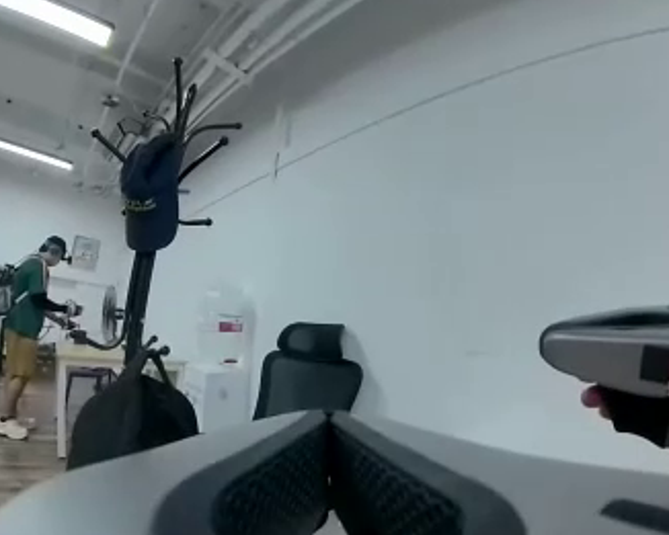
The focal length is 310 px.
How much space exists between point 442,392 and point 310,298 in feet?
2.530

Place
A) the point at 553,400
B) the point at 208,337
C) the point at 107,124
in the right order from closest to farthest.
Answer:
the point at 553,400, the point at 208,337, the point at 107,124

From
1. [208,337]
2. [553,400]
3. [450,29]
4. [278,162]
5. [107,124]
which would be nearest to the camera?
[553,400]

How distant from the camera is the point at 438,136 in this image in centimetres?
122.4

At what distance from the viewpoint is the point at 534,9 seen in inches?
39.01

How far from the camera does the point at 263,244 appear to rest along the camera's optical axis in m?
1.897

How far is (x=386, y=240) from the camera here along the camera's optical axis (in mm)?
1302

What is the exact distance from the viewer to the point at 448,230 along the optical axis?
112.7 cm

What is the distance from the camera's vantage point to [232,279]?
206.3 centimetres

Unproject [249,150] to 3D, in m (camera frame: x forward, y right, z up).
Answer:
(2.296, -0.666, 0.925)

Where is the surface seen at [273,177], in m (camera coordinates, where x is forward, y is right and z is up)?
(1.978, -0.398, 0.600)

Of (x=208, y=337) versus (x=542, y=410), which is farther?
(x=208, y=337)

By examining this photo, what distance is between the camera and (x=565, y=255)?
33.25 inches

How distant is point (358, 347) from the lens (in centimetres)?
129.3

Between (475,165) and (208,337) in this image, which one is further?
(208,337)

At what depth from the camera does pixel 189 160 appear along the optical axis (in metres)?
3.175

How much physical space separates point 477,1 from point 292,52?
1550 millimetres

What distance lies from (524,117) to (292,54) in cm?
199.7

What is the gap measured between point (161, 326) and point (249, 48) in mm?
2639

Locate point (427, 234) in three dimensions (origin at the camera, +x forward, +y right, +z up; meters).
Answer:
(1.180, 0.364, 0.127)

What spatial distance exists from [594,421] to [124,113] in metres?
4.149

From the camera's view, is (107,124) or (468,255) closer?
(468,255)

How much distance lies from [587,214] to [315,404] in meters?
1.189
